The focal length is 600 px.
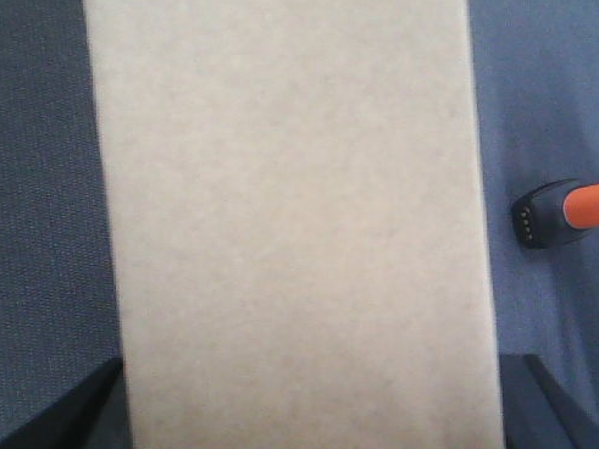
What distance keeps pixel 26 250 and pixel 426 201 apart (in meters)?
0.25

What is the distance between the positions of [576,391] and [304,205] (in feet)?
1.55

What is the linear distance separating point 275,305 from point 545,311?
0.44 meters

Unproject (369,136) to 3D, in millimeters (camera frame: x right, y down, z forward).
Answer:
(9, -11, 77)

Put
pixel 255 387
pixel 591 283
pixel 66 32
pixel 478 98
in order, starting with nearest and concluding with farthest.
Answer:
pixel 255 387
pixel 66 32
pixel 478 98
pixel 591 283

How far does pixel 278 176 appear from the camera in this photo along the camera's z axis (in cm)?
7.7

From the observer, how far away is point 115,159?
78 mm

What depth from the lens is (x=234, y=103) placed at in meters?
0.08

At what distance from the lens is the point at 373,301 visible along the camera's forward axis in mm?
76

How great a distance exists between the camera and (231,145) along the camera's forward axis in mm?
78

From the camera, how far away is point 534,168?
478 mm

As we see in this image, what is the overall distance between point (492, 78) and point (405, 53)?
418mm

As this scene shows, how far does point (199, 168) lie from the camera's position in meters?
0.08

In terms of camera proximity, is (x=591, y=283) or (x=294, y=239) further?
(x=591, y=283)

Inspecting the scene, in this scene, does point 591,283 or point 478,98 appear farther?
point 591,283

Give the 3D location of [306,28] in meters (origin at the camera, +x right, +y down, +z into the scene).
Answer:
(0.001, -0.025, 0.078)

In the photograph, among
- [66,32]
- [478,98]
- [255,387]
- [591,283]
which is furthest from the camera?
[591,283]

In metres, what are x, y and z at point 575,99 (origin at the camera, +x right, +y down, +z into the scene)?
(0.240, -0.109, 0.520)

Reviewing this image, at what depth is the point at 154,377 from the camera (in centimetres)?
7.6

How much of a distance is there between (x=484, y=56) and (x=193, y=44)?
42.3 centimetres

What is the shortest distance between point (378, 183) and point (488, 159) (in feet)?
1.20

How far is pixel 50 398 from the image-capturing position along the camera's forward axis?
281mm

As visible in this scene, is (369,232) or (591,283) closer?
(369,232)
